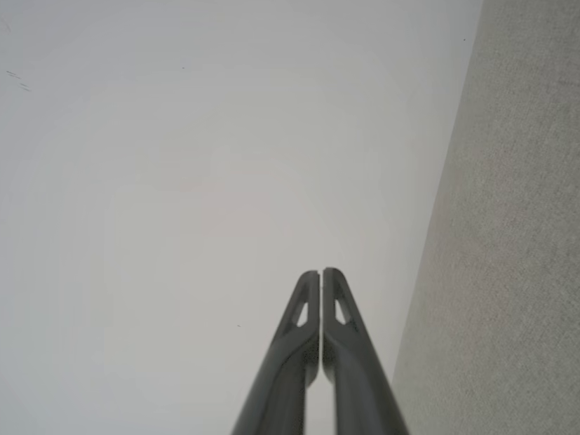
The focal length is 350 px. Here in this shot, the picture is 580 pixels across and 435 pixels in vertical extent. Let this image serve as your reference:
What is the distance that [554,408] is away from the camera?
182 millimetres

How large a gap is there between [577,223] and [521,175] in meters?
0.06

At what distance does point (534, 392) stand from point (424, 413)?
0.747 feet

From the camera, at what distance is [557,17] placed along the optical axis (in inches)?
7.52

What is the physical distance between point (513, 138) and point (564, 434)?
18.5 centimetres

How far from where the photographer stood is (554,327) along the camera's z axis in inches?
7.23

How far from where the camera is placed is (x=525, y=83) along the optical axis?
0.728ft

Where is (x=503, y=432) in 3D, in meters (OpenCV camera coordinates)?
(0.150, 0.151, 0.228)

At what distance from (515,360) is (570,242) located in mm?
93

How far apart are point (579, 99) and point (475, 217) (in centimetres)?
13.2

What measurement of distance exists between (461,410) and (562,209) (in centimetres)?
21.0

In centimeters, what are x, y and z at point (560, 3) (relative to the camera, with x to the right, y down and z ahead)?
(15.9, -12.7, 18.9)

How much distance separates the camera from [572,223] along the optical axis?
0.17 m

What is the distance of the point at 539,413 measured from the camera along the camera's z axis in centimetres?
19.3

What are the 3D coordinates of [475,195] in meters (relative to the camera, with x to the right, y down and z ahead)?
(0.161, -0.019, 0.290)

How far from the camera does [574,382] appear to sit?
168 millimetres

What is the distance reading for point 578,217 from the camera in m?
0.17

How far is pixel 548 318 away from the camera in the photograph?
0.618ft
